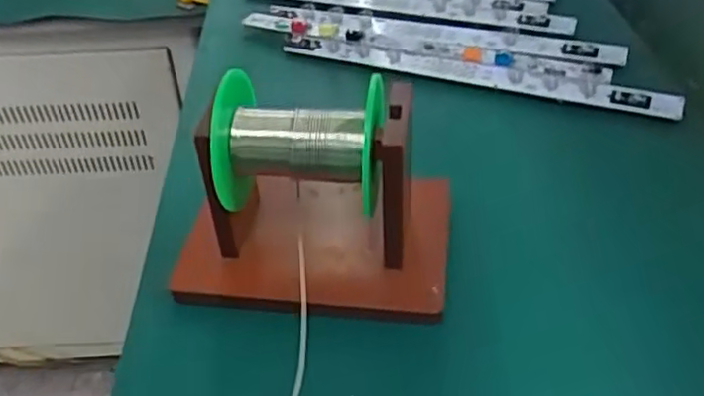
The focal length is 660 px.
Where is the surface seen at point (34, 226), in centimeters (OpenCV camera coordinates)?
(-43.0, 3.8, 89.8)

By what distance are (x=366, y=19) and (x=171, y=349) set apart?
0.322 m

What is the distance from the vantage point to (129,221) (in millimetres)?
902

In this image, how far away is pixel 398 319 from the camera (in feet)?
1.069

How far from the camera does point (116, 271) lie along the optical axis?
0.953 meters

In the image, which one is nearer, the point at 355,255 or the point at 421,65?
the point at 355,255

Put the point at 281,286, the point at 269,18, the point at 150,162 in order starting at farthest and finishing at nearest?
the point at 150,162, the point at 269,18, the point at 281,286

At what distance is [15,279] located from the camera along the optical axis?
943 mm

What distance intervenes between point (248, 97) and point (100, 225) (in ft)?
2.162

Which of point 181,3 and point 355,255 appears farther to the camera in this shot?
point 181,3

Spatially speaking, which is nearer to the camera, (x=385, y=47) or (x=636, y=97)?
(x=636, y=97)

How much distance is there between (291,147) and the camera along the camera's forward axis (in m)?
0.317

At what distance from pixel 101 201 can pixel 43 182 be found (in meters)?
0.074

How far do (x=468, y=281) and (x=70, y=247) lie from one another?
65.2 cm

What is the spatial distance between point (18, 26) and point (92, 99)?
11.3 centimetres

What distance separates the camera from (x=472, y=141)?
466 mm

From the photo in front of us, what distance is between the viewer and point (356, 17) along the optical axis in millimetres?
545

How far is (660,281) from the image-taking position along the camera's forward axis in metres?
0.460

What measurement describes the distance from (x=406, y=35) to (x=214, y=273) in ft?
0.869

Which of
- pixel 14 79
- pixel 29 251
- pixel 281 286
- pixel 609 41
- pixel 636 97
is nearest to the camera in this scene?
pixel 281 286

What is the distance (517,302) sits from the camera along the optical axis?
18.78 inches

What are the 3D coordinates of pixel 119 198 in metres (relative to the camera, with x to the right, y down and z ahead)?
(-0.307, 0.001, 0.875)

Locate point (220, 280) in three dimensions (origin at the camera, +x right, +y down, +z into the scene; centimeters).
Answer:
(-6.8, 4.3, 34.4)
